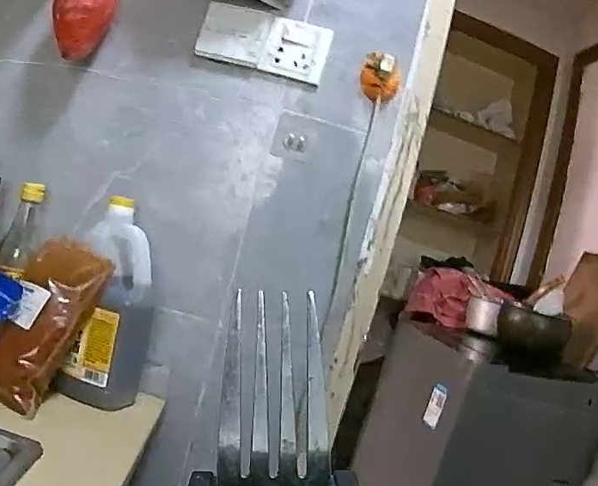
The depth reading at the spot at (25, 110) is 66.9 cm.
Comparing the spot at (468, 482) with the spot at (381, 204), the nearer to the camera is the spot at (381, 204).
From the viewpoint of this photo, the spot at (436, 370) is 126.8 cm away.
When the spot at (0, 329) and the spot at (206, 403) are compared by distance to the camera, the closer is the spot at (0, 329).
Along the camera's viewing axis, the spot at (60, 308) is 55.4 cm out.
